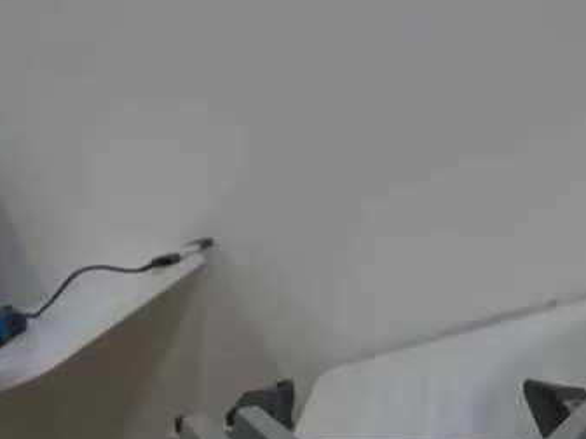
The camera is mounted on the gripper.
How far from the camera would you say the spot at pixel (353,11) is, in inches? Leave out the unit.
27.3
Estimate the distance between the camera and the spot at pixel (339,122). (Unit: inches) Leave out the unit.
28.5
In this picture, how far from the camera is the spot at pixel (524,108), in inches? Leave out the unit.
25.9
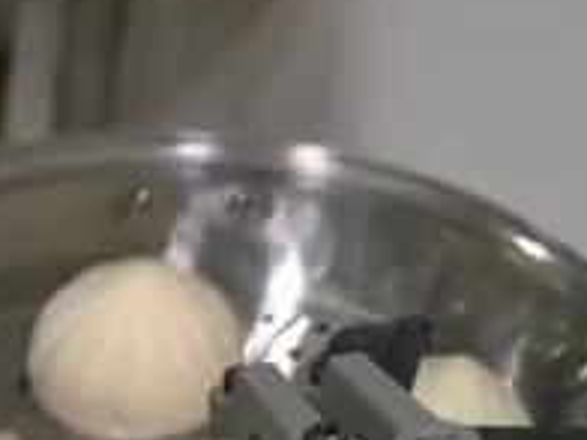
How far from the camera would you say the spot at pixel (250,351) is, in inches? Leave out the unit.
17.6
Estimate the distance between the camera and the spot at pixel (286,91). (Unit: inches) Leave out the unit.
45.3
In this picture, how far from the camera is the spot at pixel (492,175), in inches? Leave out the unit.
30.9
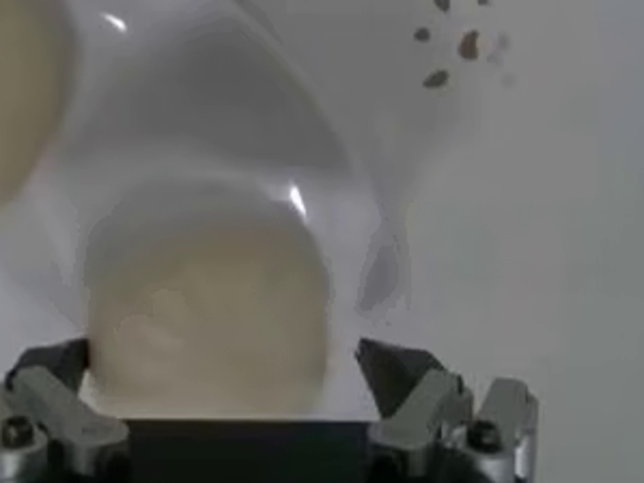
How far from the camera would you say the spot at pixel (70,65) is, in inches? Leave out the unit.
8.4
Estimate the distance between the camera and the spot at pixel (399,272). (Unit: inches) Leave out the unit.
10.8
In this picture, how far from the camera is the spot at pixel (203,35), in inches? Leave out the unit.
8.7
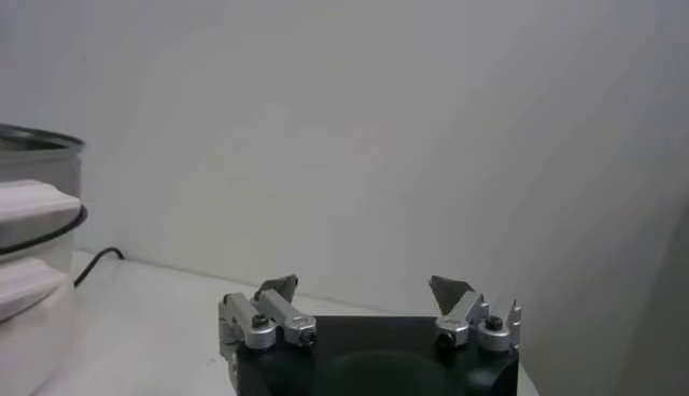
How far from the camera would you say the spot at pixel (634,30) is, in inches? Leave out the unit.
17.5
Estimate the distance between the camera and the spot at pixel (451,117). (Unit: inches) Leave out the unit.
19.4
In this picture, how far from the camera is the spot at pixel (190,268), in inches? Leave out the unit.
23.3
